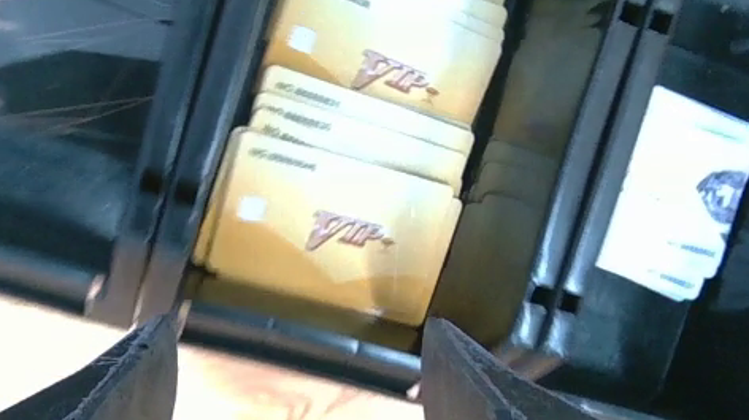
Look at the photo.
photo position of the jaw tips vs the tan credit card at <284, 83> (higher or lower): Lower.
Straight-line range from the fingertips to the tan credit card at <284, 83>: 142 mm.
